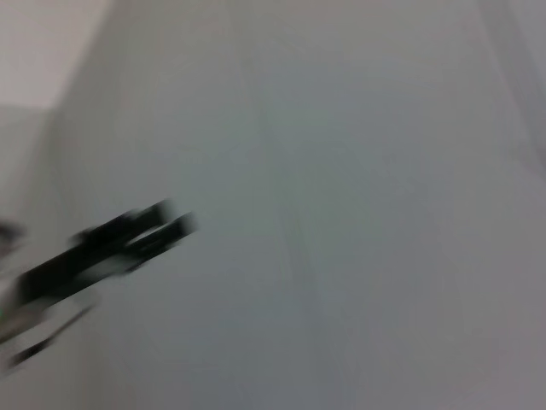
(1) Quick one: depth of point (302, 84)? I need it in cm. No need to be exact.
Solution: 53 cm
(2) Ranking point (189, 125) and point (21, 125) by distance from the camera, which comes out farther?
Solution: Point (21, 125)
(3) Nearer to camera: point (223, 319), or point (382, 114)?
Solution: Point (382, 114)
